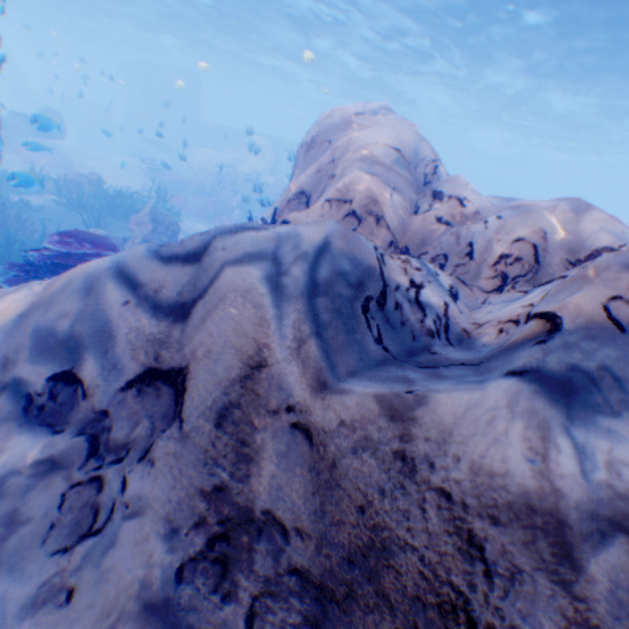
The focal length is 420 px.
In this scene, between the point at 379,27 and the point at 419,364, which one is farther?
the point at 379,27

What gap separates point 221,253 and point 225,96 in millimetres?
75996

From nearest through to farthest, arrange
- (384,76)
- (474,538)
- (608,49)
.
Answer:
(474,538), (608,49), (384,76)

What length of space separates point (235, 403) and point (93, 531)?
1.04 m

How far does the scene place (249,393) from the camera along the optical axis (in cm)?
239

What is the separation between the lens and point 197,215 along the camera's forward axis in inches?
942

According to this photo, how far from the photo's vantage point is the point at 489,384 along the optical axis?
2.01 m

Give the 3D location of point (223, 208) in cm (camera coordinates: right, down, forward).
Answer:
(-533, -626, 2563)

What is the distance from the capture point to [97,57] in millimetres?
62068

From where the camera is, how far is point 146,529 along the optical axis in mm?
2248

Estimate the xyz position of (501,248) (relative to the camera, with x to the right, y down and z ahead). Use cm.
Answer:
(173, -61, 382)

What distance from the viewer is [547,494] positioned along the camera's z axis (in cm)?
161

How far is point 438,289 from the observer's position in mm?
3100

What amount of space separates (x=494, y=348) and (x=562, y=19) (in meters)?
22.4

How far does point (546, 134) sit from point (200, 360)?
47.9m

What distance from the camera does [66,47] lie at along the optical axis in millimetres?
59290

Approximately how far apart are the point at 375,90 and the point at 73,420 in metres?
43.6

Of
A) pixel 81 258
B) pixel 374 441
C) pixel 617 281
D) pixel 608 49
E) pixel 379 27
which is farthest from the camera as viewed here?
pixel 379 27

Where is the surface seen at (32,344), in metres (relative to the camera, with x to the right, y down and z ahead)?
(-2.06, 0.23, 3.25)

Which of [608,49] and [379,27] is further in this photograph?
[379,27]

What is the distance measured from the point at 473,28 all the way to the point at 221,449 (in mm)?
25684

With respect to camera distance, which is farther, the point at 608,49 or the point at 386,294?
the point at 608,49

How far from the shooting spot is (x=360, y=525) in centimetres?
205
